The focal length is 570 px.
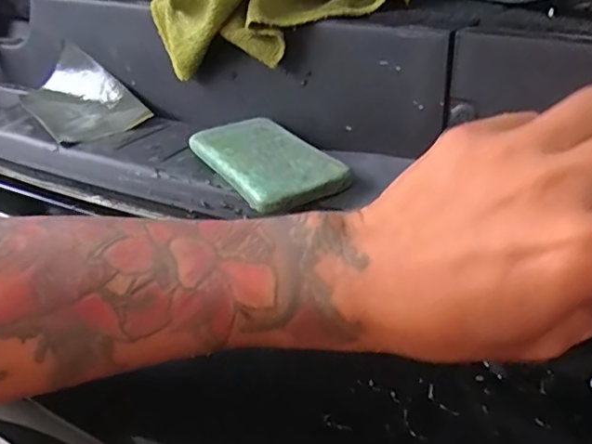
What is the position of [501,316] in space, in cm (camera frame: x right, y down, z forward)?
(7.0, 3.2, 19.5)

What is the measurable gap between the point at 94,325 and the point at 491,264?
0.147 meters

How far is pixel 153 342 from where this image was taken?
0.724 feet

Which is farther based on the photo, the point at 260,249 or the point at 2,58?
the point at 2,58

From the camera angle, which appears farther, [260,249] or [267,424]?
[267,424]

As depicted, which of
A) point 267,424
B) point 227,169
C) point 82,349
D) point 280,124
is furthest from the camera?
point 280,124

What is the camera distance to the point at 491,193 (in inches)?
7.85

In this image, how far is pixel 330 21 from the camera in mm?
353

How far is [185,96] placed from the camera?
0.413m

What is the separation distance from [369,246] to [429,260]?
0.080 feet

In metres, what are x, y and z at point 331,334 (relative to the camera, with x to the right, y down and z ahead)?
(0.014, 0.044, 0.220)

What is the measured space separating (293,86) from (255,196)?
110mm

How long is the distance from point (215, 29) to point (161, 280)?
0.212 metres

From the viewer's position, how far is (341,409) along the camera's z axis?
256 mm

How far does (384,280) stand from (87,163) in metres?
0.250

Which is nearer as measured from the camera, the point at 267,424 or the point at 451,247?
the point at 451,247

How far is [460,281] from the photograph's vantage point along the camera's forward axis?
19.5 cm

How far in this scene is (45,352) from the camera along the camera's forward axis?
0.705 ft

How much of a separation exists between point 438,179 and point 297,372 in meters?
0.117

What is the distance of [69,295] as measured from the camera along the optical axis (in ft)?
0.697

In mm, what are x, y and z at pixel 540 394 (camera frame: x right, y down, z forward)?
(108, 76, 254)

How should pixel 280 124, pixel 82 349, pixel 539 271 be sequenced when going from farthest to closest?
pixel 280 124
pixel 82 349
pixel 539 271

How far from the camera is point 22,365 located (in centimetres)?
21.6
